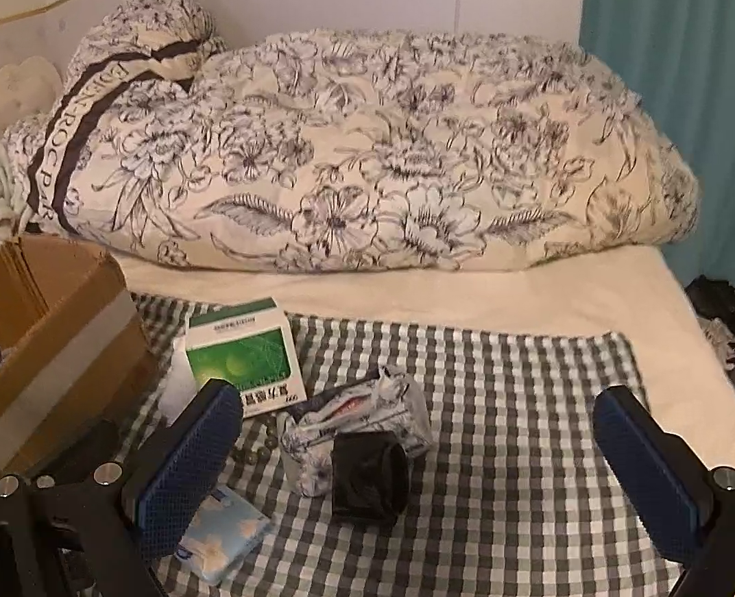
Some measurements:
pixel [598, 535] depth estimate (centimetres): 25
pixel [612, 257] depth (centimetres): 53
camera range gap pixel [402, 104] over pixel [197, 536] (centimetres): 37
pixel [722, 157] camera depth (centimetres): 94
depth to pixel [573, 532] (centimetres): 26
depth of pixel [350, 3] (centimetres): 96
